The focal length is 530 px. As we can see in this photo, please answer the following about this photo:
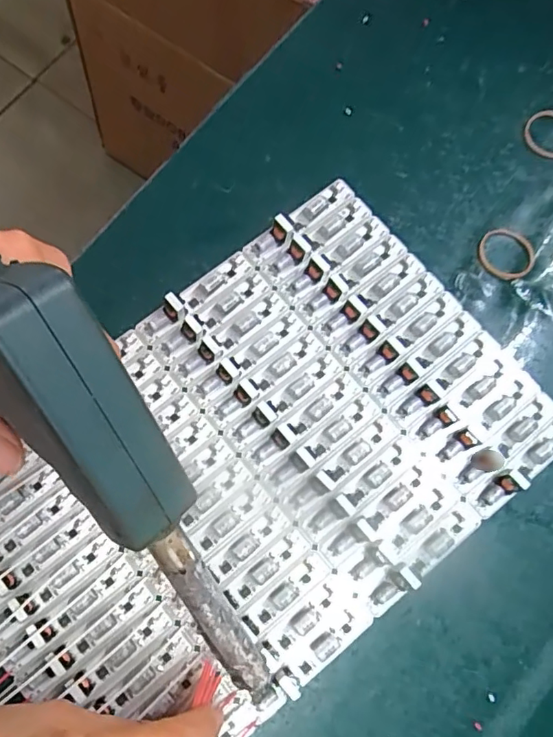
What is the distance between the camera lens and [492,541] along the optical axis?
0.271 m

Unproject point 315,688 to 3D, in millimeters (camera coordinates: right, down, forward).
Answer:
(18, 153, 236)

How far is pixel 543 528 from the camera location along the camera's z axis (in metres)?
0.277

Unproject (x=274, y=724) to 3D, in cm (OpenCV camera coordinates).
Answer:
(-0.1, 16.9, 23.0)

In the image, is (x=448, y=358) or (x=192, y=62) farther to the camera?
(x=192, y=62)

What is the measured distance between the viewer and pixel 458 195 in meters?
0.335

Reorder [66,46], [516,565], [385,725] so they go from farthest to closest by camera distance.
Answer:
[66,46], [516,565], [385,725]

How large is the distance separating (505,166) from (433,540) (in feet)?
0.746

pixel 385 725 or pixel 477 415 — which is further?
pixel 477 415

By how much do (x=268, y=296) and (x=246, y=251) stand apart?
29mm

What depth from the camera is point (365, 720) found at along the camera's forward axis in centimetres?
23.3

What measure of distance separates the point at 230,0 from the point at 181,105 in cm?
25.8

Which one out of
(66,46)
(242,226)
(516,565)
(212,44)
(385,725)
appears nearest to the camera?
(385,725)

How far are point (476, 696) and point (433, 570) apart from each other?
0.199ft

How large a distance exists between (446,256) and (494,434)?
0.349ft

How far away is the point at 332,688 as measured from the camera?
237 mm

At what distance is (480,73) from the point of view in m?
0.373

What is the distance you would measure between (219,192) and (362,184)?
84 mm

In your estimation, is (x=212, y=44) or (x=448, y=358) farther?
(x=212, y=44)

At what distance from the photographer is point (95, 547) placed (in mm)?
242

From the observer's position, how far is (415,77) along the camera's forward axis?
0.359 metres

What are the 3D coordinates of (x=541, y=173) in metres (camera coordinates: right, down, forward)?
(0.154, -0.111, 0.349)

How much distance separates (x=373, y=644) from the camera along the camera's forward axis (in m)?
0.245
